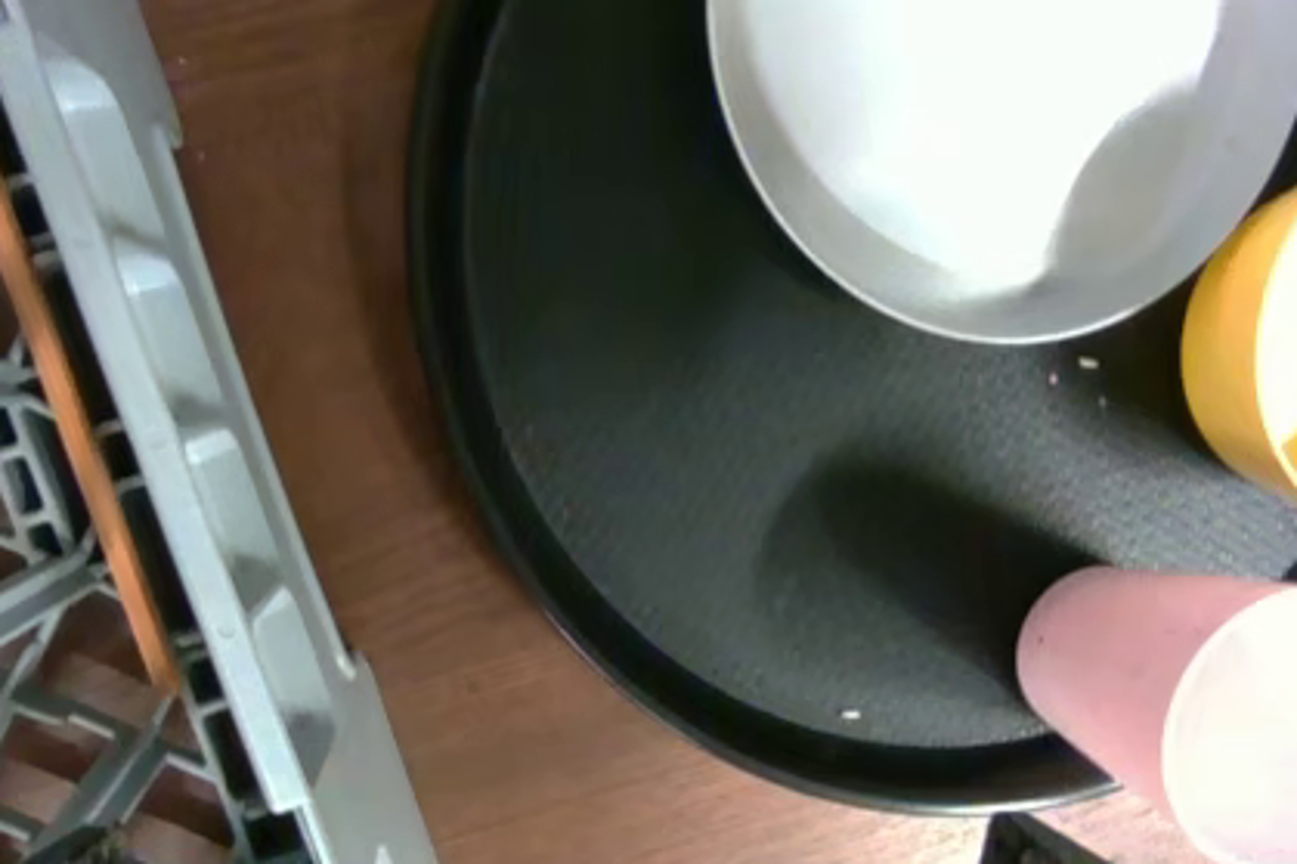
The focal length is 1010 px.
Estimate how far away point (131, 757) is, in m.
0.278
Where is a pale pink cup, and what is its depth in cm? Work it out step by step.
Pixel: (1239, 689)
Opposite edges: (1212, 854), (1237, 580)
Size in pixels = sqrt((1237 - 1212)^2 + (854 - 580)^2) = 275 px
Real size: about 7.1 cm
Distance from the camera = focal length * real size / size in pixels = 1010 * 7.1 / 275 = 26.1 cm
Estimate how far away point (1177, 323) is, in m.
0.325
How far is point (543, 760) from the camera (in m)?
0.321
